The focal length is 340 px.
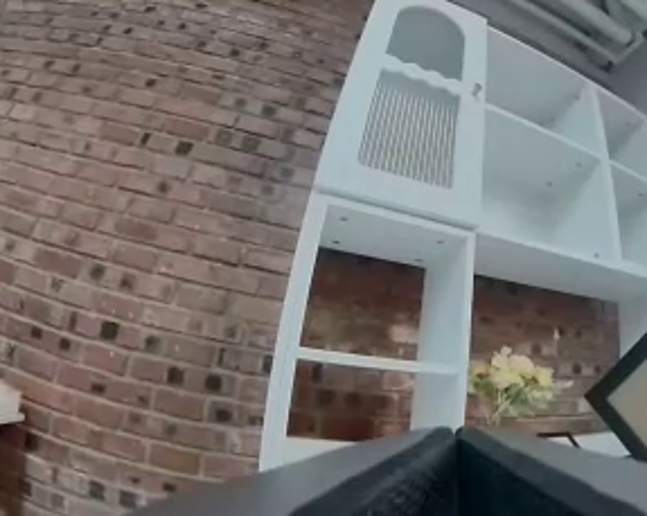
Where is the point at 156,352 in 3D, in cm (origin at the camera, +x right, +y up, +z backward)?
(-37.2, -20.0, -76.1)

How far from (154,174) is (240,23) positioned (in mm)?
572

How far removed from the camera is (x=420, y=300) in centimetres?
82.5

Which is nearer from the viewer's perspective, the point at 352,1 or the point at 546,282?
the point at 546,282

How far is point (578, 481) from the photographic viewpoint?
0.052 meters

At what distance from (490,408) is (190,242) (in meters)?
0.774

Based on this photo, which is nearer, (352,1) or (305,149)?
(305,149)

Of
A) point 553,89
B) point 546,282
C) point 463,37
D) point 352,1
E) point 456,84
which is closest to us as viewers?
point 456,84

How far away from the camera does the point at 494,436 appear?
8.6cm

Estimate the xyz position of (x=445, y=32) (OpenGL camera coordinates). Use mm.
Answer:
(256, 555, -700)

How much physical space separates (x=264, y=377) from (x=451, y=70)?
2.611 feet

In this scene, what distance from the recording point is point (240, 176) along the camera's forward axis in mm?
887

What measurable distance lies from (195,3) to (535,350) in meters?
1.550

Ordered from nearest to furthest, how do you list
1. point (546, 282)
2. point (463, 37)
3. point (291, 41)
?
1. point (463, 37)
2. point (546, 282)
3. point (291, 41)

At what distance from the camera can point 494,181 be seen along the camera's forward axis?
868mm

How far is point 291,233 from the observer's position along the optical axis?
861 mm

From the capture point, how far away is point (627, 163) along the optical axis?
0.818m

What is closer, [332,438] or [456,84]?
[456,84]

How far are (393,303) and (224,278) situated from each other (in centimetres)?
39.8

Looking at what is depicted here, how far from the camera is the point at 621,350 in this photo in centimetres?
74.6

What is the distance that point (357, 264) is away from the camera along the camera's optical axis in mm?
839

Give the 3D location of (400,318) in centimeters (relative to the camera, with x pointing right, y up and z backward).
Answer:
(18.0, -15.0, -81.1)

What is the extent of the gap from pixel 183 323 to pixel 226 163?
1.300 feet
